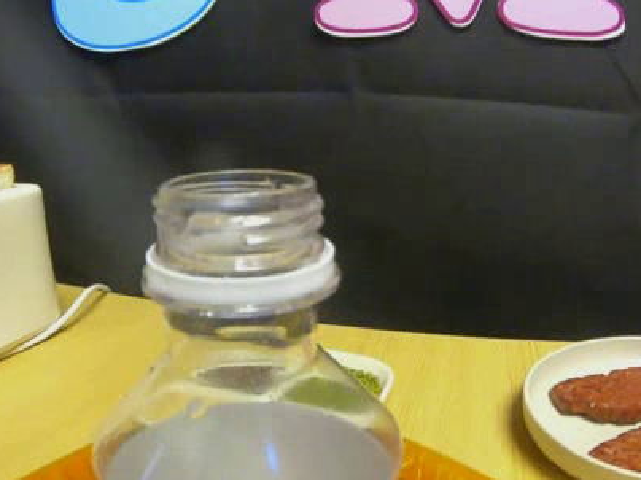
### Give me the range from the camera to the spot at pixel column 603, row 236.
49.2 centimeters.

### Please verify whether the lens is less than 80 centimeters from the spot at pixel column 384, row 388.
Yes.

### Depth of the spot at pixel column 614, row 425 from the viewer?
26.5 centimeters.

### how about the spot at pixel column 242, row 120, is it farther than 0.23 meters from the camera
Yes.

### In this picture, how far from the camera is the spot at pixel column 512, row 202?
51.1 centimeters.

